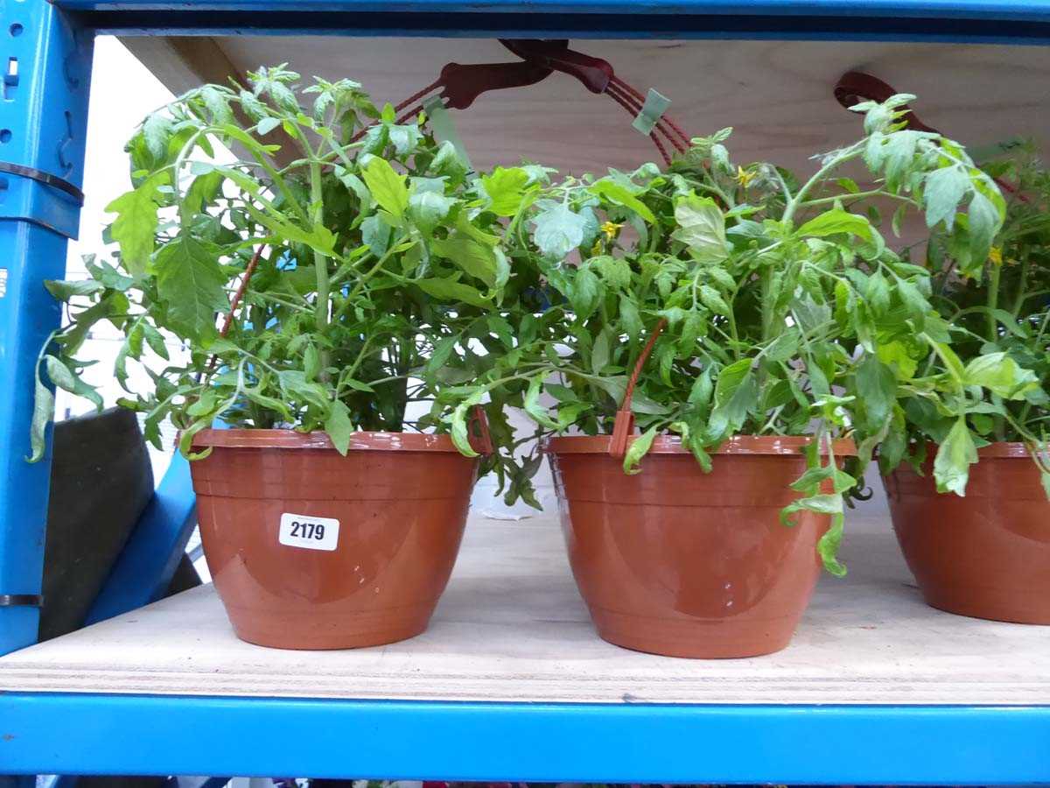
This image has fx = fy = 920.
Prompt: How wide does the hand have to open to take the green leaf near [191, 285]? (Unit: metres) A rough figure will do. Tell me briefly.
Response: Somewhere near 0.05 meters.

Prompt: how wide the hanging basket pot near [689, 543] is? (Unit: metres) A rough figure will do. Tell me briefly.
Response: Roughly 0.22 meters.

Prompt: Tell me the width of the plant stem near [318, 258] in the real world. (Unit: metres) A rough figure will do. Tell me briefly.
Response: 0.01 meters wide.

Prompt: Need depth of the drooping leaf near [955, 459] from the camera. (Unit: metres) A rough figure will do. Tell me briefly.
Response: Roughly 0.74 meters from the viewpoint.

